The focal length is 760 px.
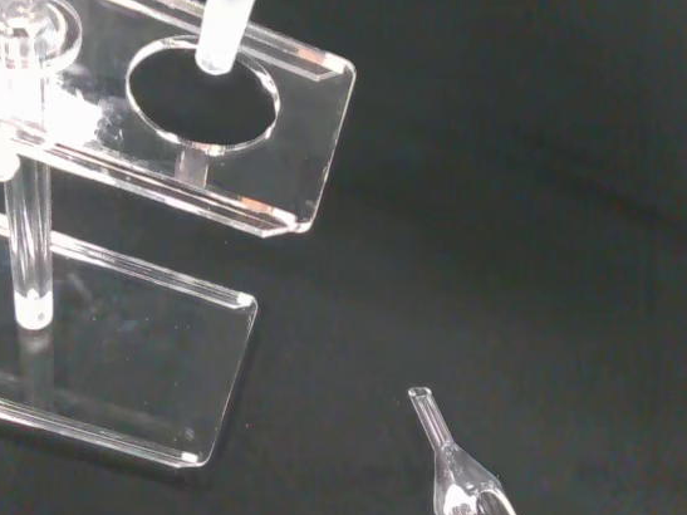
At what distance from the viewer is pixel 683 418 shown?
1.522 feet

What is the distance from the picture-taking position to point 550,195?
53.5 centimetres

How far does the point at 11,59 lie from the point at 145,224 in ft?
0.673

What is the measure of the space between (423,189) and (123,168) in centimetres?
30.8

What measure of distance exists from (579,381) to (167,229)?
0.256 metres

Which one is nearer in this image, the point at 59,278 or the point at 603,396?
the point at 59,278

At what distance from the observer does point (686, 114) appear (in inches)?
25.03

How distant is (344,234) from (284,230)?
0.794ft

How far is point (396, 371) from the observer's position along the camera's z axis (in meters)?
0.422

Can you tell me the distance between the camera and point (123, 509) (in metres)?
0.343

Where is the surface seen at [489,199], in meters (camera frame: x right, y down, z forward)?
(0.098, -0.039, 0.515)

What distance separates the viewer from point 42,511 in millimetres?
333

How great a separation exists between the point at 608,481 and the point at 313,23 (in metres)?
0.364

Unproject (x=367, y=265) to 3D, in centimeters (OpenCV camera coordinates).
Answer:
(1.4, 0.5, 45.4)

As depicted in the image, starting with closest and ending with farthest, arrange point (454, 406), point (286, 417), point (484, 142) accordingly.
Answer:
1. point (286, 417)
2. point (454, 406)
3. point (484, 142)

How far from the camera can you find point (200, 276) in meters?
0.417

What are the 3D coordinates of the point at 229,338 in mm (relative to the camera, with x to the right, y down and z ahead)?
(-59, 42, 401)

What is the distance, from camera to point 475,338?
45.0 cm

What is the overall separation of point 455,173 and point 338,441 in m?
0.213

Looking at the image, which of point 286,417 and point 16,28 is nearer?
point 16,28

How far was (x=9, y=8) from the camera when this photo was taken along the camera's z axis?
224 millimetres

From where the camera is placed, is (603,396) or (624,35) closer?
(603,396)

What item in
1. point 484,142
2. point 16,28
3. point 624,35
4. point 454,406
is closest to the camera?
point 16,28
